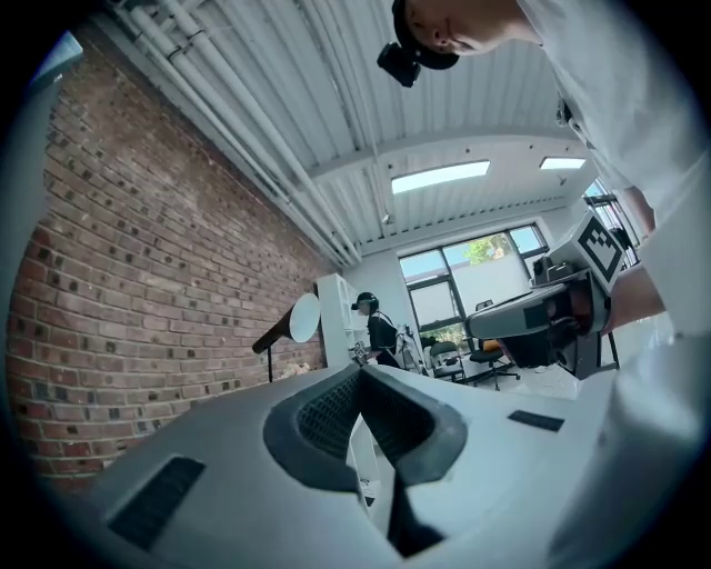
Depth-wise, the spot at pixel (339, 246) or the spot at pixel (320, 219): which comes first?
the spot at pixel (320, 219)
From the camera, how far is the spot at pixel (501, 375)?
roughly 184 cm
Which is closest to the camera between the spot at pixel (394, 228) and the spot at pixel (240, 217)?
the spot at pixel (240, 217)
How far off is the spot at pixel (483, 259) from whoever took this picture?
roughly 300 cm
